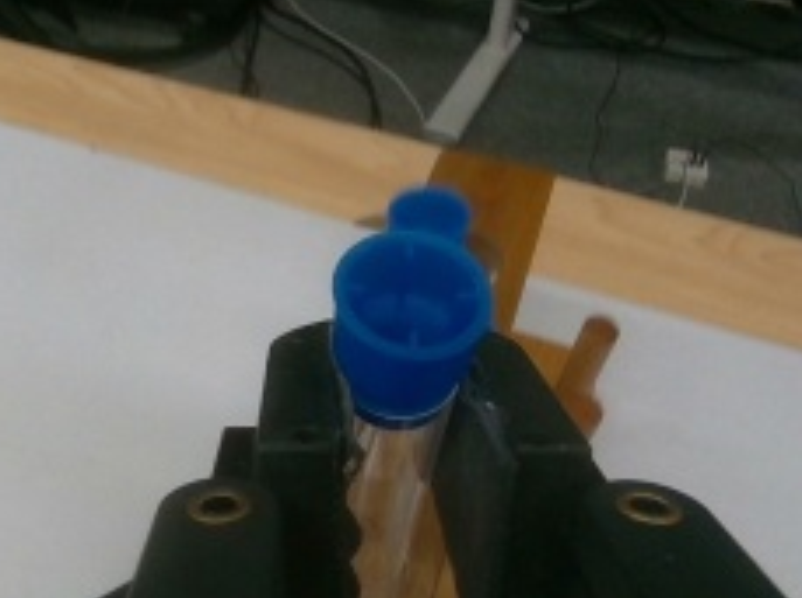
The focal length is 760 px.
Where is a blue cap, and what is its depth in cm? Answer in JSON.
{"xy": [393, 257], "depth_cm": 8.1}
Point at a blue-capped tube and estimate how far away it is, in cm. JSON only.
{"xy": [411, 326], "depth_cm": 8.4}
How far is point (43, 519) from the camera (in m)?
0.245
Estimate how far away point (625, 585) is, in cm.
6.0
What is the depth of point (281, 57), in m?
1.641
